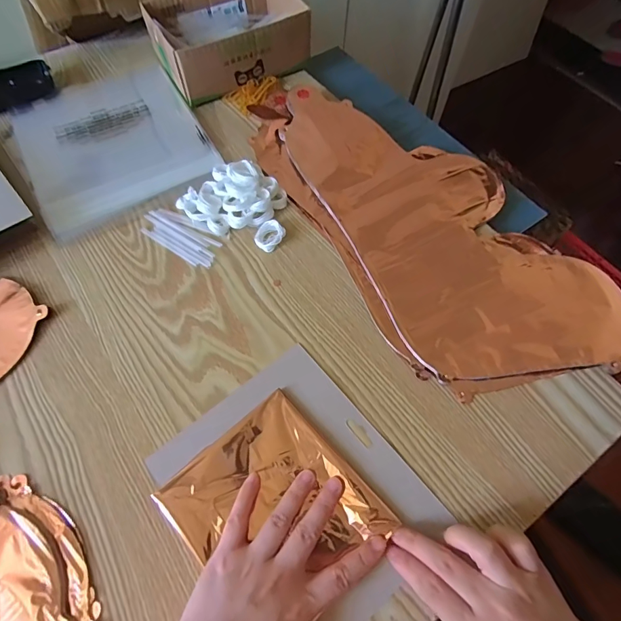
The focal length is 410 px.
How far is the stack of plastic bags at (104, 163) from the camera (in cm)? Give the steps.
Opposite edges: (33, 195), (196, 119)
Physical span: about 22.2 cm
Apparent span = sqrt((196 - 33)^2 + (195 - 119)^2) = 180 px
Distance = focal length * physical span / apparent span = 410 * 22.2 / 180 = 50.6 cm
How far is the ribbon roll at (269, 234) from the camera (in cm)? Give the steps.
Opposite edges: (279, 223), (259, 247)
Physical span: about 3.4 cm
Apparent span = sqrt((279 - 259)^2 + (247 - 223)^2) = 31 px
Distance = focal length * physical span / apparent span = 410 * 3.4 / 31 = 45.0 cm
